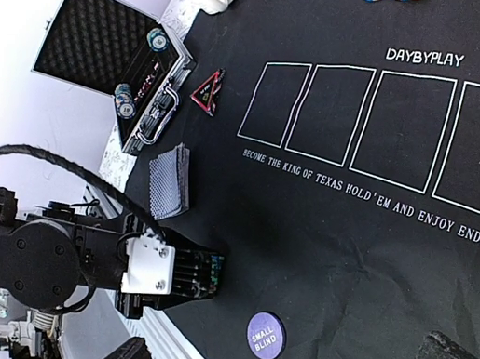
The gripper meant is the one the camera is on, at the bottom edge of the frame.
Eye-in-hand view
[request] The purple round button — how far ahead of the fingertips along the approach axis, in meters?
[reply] About 0.134 m
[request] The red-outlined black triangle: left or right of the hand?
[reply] Left
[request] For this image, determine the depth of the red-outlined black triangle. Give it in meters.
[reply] About 0.411 m
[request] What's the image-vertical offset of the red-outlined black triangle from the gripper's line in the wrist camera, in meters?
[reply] Up 0.034 m
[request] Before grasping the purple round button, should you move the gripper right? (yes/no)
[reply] No
